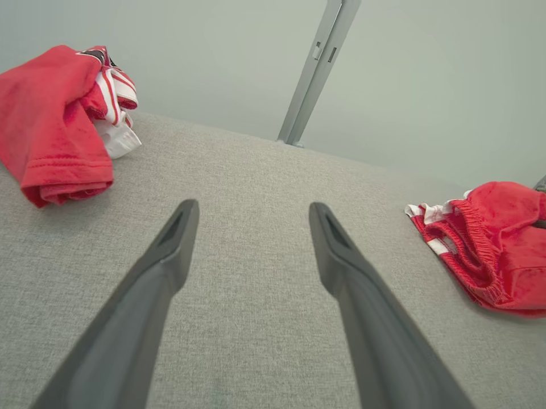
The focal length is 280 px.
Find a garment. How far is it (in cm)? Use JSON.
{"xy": [34, 109], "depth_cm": 18.7}
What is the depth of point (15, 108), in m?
0.211
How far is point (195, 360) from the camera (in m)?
0.164
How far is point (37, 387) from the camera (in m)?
0.134
